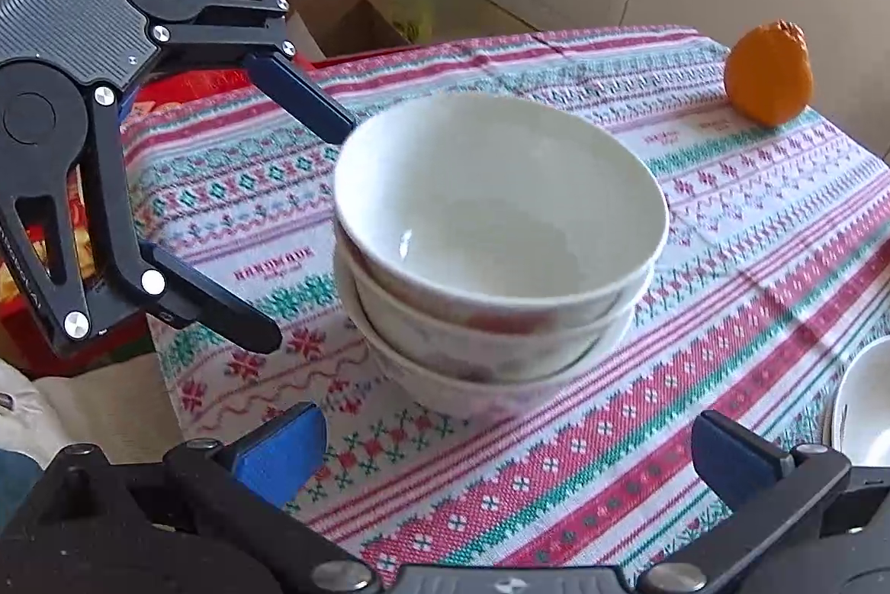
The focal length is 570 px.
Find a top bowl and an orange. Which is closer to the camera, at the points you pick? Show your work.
Top bowl: at (493, 213), depth ≈ 22.4 cm
Orange: at (769, 79), depth ≈ 41.5 cm
Depths: 22.4 < 41.5
Closer to the camera: top bowl
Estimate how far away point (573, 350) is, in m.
0.167
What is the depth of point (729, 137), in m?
0.423
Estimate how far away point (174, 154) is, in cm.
29.2
